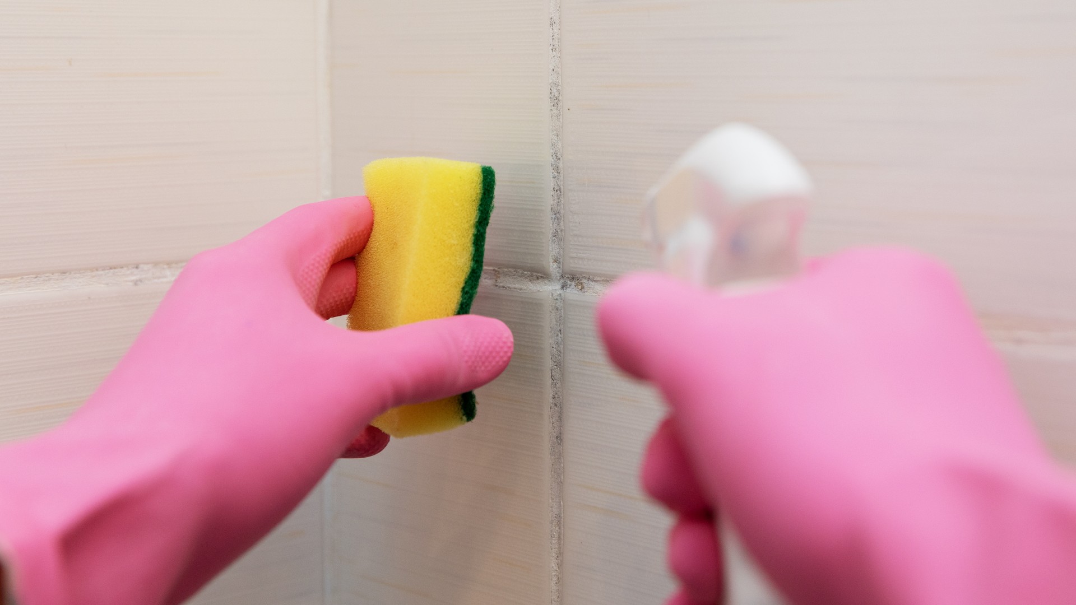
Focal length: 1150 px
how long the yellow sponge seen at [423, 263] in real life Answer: 4 inches end to end.
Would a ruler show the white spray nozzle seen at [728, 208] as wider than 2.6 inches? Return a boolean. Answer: False
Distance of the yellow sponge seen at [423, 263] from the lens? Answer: Depth: 15 inches.
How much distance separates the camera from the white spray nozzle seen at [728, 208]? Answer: The depth is 11 inches.
